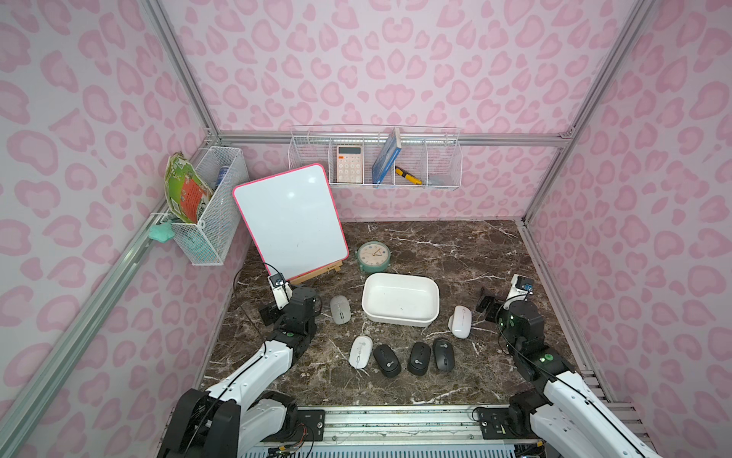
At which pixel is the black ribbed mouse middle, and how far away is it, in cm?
(443, 350), 85.5 cm
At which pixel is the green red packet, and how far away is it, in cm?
(187, 194), 76.3 cm
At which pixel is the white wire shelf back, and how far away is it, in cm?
(368, 155), 101.0 cm
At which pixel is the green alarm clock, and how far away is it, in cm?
(373, 256), 107.4 cm
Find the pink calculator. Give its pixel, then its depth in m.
(349, 159), 0.965 m
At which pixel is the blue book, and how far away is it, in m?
(389, 155), 0.892 m
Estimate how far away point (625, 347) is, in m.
0.809
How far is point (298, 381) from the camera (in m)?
0.823
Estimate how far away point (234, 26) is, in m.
0.746
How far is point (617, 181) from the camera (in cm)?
82.5
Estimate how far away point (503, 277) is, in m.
1.050
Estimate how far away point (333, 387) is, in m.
0.813
